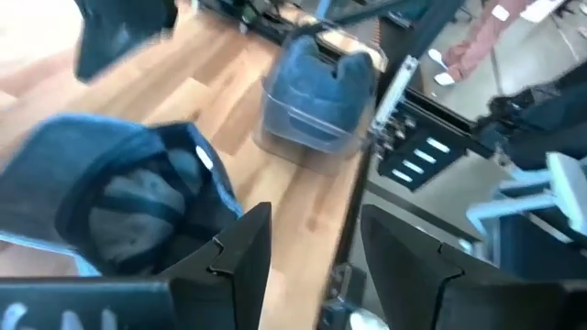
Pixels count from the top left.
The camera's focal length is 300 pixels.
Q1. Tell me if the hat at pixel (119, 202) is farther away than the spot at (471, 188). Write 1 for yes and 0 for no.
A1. 0

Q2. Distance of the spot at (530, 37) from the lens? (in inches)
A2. approx. 175 in

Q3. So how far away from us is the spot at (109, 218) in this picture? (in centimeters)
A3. approx. 32 cm

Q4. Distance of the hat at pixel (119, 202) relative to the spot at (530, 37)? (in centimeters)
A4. approx. 594 cm

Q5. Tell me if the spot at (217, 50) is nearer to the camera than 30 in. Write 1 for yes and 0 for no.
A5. 1

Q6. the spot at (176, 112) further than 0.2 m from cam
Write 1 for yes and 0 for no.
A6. 1

